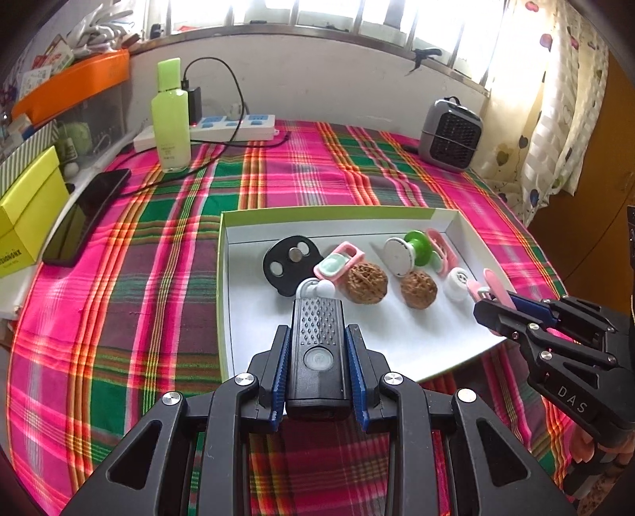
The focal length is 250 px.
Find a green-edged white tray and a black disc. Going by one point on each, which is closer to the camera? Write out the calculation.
Green-edged white tray: pixel (330, 214), depth: about 20.2 cm
Black disc: pixel (288, 264), depth: about 16.8 cm
Comparison: 16.8 < 20.2
Answer: black disc
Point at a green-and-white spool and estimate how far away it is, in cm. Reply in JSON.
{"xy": [407, 248], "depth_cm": 18.2}
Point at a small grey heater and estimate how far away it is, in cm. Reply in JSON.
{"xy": [451, 135], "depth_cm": 34.0}
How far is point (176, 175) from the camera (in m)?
0.263
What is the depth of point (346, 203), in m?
0.261
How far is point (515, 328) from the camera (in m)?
0.107
